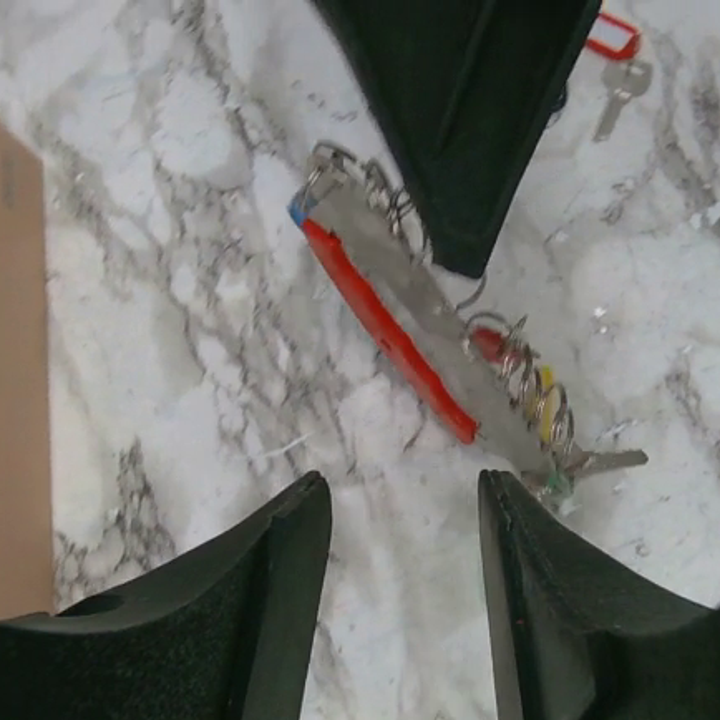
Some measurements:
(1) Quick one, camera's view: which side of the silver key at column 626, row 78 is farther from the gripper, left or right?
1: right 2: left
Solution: 1
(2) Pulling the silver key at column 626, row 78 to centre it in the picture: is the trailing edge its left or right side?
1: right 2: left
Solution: 1
